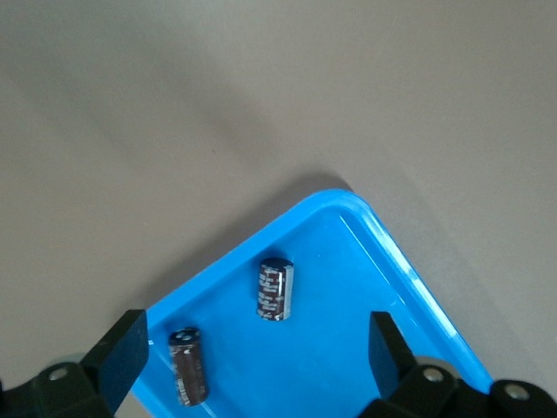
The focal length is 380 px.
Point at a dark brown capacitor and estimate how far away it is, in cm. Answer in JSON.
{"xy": [185, 342], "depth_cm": 32.5}
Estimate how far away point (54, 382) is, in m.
0.100
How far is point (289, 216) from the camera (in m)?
0.295
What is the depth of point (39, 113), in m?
0.317
